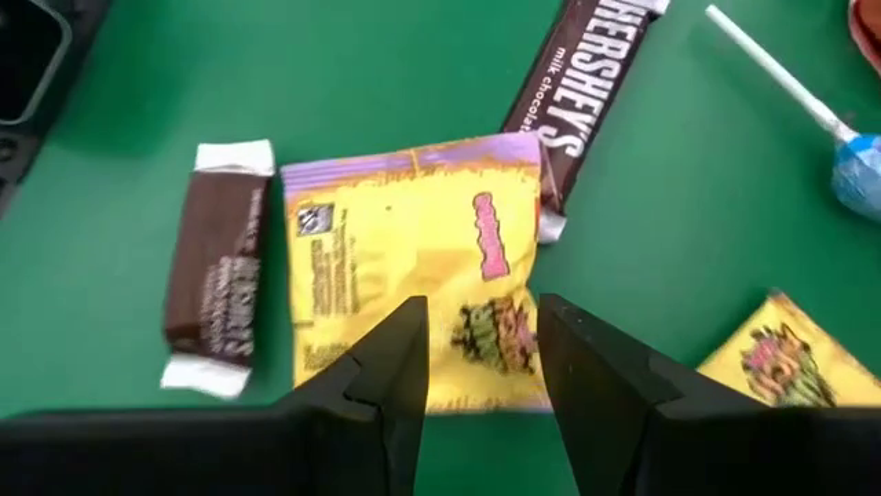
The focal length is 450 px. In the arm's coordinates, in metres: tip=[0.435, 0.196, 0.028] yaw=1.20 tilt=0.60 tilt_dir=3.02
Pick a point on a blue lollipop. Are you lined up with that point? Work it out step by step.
Blue lollipop: pixel (852, 174)
Spot straight below the gripper: (484, 324)
Offset right in the picture ≈ 0.095 m
Offset up in the picture ≈ 0.038 m
Picture right, in the arm's axes = (cos(yaw), sin(yaw)) = (cos(1.20), sin(1.20)) = (0.362, 0.932)
Picture up, in the arm's axes = (-sin(yaw), cos(yaw)) = (-0.932, 0.362)
Move = offset right · picture right + offset up · picture up = 0.095 · (0.362, 0.932) + 0.038 · (-0.932, 0.362) = (-0.001, 0.102) m
Goal = tip + move = (0.435, 0.196) + (-0.001, 0.102) = (0.434, 0.298) m
Length of the move = √((-0.001)² + 0.102²) = 0.102 m
Lined up (within 0.02 m)? 0.102 ≥ 0.02, so no
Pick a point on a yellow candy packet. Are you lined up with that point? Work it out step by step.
Yellow candy packet: pixel (412, 262)
Spot straight below the gripper: (484, 324)
Offset right in the picture ≈ -0.019 m
Offset up in the picture ≈ 0.016 m
Picture right, in the arm's axes = (cos(yaw), sin(yaw)) = (cos(1.20), sin(1.20)) = (0.362, 0.932)
Picture up, in the arm's axes = (-sin(yaw), cos(yaw)) = (-0.932, 0.362)
Move = offset right · picture right + offset up · picture up = -0.019 · (0.362, 0.932) + 0.016 · (-0.932, 0.362) = (-0.022, -0.012) m
Goal = tip + move = (0.435, 0.196) + (-0.022, -0.012) = (0.413, 0.184) m
Length of the move = √((-0.022)² + (-0.012)²) = 0.025 m
Lined up (within 0.02 m)? 0.025 ≥ 0.02, so no
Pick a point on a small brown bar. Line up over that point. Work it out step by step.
Small brown bar: pixel (220, 269)
Spot straight below the gripper: (484, 324)
Offset right in the picture ≈ -0.078 m
Offset up in the picture ≈ 0.016 m
Picture right, in the arm's axes = (cos(yaw), sin(yaw)) = (cos(1.20), sin(1.20)) = (0.362, 0.932)
Picture up, in the arm's axes = (-sin(yaw), cos(yaw)) = (-0.932, 0.362)
Move = offset right · picture right + offset up · picture up = -0.078 · (0.362, 0.932) + 0.016 · (-0.932, 0.362) = (-0.043, -0.067) m
Goal = tip + move = (0.435, 0.196) + (-0.043, -0.067) = (0.392, 0.129) m
Length of the move = √((-0.043)² + (-0.067)²) = 0.080 m
Lined up before the move (within 0.02 m)? 0.080 ≥ 0.02, so no
